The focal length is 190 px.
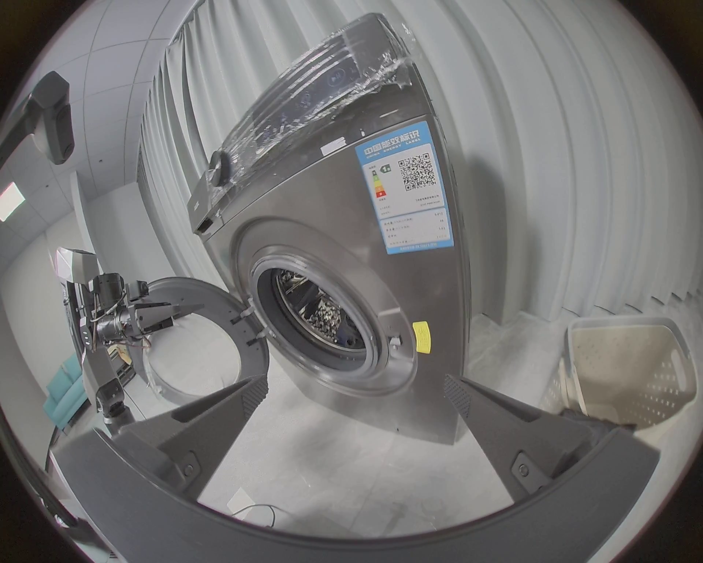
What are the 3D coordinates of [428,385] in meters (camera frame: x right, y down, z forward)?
(0.133, 0.183, 0.291)

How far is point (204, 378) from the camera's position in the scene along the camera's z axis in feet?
1.50

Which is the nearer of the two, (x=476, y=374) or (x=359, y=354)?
(x=359, y=354)

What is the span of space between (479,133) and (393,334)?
2.250 feet

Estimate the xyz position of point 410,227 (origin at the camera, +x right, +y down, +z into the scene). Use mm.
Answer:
(56, -50, 174)

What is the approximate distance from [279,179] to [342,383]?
47.4 cm

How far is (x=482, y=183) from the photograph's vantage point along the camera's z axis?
541 mm

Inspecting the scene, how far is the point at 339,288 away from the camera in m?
0.28

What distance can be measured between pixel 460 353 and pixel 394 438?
49.6 centimetres

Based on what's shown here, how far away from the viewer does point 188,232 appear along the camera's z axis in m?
1.35

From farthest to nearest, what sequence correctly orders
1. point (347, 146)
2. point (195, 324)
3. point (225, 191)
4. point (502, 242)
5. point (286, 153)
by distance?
point (502, 242), point (195, 324), point (225, 191), point (286, 153), point (347, 146)

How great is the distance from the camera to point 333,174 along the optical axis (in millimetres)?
180

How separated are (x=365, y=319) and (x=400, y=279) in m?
0.10

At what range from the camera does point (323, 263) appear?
0.27m

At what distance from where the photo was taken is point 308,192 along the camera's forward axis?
206mm

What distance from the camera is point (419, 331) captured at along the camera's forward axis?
0.24 meters

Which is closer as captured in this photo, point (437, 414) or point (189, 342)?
point (437, 414)

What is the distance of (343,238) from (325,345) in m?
0.40

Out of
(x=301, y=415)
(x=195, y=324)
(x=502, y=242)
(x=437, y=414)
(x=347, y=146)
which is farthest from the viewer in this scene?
(x=301, y=415)

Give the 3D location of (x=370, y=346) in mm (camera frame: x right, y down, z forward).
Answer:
(31, 112, 309)

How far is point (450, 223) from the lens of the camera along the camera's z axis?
15.5 cm

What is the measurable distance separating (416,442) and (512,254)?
0.72m
